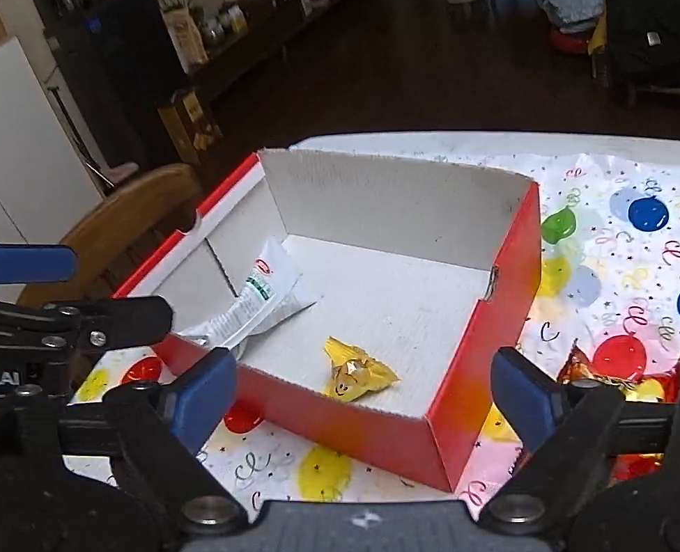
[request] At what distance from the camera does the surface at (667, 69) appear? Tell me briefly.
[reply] Close to 145.0 cm.
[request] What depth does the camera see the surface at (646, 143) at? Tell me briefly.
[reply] Somewhere near 50.5 cm.
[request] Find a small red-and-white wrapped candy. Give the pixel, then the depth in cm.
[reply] I can't find the small red-and-white wrapped candy in this picture.
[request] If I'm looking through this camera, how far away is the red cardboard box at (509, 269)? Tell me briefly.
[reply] Estimated at 32.4 cm.
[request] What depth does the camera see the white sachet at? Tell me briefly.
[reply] That's 42.6 cm.
